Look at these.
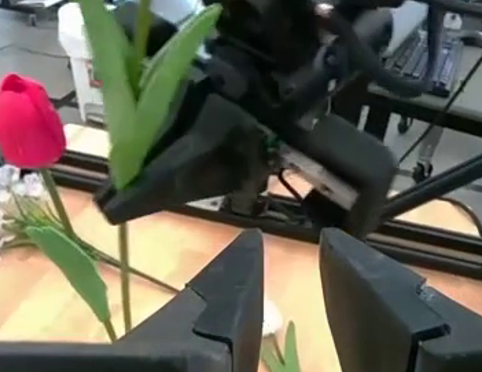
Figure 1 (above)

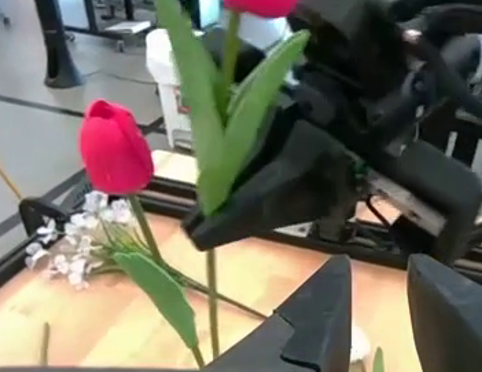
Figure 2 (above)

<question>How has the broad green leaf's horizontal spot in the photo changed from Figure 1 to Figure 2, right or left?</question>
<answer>right</answer>
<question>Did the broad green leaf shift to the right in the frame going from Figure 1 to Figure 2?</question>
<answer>yes</answer>
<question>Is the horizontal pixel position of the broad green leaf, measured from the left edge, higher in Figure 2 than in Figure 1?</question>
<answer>yes</answer>
